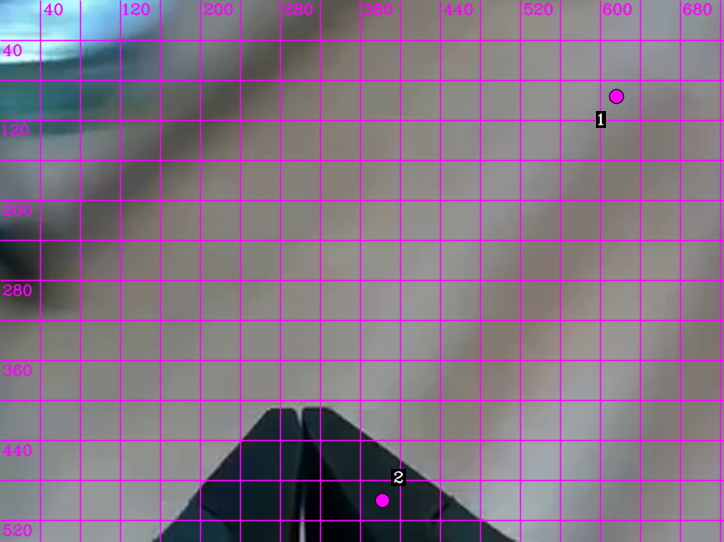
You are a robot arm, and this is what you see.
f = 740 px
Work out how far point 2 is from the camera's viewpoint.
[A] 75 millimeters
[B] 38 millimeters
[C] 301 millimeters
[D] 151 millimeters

[A] 75 millimeters

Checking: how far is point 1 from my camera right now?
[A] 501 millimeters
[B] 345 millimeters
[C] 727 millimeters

[B] 345 millimeters

